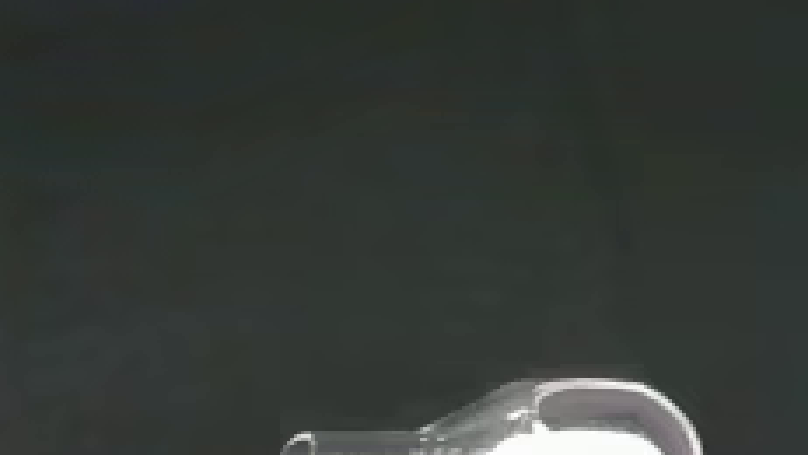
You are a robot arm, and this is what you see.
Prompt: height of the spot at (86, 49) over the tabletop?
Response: 0.000 meters

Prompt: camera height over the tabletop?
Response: 0.467 meters

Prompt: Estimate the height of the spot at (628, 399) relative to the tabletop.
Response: 0.015 meters

